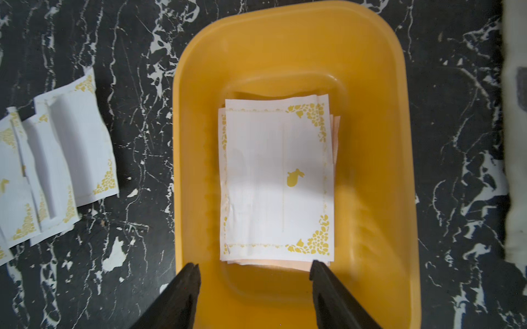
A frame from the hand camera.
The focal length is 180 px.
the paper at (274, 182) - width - 10 cm.
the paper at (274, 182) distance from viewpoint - 17 cm.
